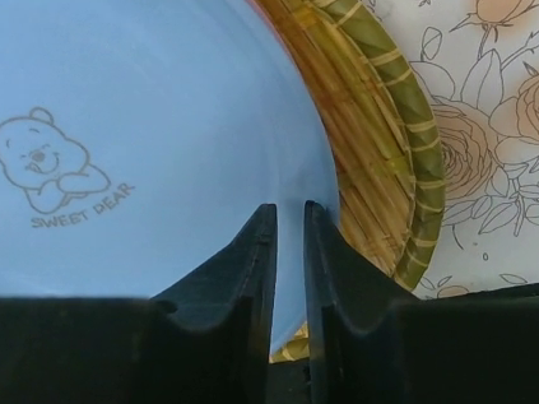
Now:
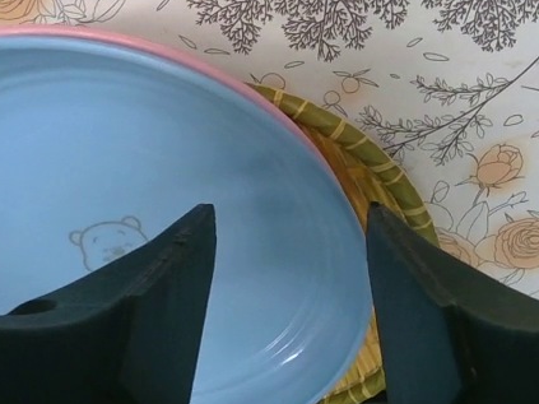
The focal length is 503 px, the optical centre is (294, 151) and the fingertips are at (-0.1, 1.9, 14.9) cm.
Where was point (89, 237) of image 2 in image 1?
[1, 140]
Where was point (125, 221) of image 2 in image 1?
[34, 114]
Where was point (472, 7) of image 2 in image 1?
out of view
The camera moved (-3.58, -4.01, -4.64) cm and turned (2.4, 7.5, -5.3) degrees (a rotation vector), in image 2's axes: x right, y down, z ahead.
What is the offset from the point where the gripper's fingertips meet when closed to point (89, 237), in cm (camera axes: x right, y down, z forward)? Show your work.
Match in image 1: (1, 140)
Lens distortion: small
With the camera's turn undone = (1, 140) rotated by (-2.4, -7.5, 5.3) degrees = (-93, 128)
Shift in x = -93 - 89 = -182 px
Pixels from centre = -93 - 294 = -387 px
Depth = (focal length * move right - pixels from centre * move ahead) / shift = (503 * (-3.58) - (-387) * (-4.64)) / (-182) = (-1800.74 - 1795.68) / (-182) = -3596.42 / (-182) = 19.8 cm
Right of the camera = (x - centre x) * depth / focal length = (89 - 294) * 19.8 / 503 = -8.1 cm
Down from the camera = (y - centre y) * depth / focal length = (237 - 151) * 19.8 / 503 = 3.4 cm
Offset = (right, down, depth) - fingertips = (-8.1, 3.4, 19.8) - (-0.1, 1.9, 14.9) = (-8.0, 1.5, 4.9) cm
Between the fingers? no
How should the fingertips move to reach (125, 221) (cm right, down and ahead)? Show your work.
Match in image 1: (34, 114)
Lens distortion: small
With the camera's turn undone = (34, 114) rotated by (-2.4, -7.5, 5.3) degrees = (-51, 104)
Shift in x = -51 - 125 = -176 px
Pixels from centre = -51 - 294 = -345 px
Depth = (focal length * move right - pixels from centre * move ahead) / shift = (503 * (-3.58) - (-345) * (-4.64)) / (-176) = (-1800.74 - 1600.8) / (-176) = -3401.54 / (-176) = 19.3 cm
Right of the camera = (x - centre x) * depth / focal length = (125 - 294) * 19.3 / 503 = -6.5 cm
Down from the camera = (y - centre y) * depth / focal length = (221 - 151) * 19.3 / 503 = 2.7 cm
Offset = (right, down, depth) - fingertips = (-6.5, 2.7, 19.3) - (-0.1, 1.9, 14.9) = (-6.4, 0.8, 4.4) cm
Between the fingers? no
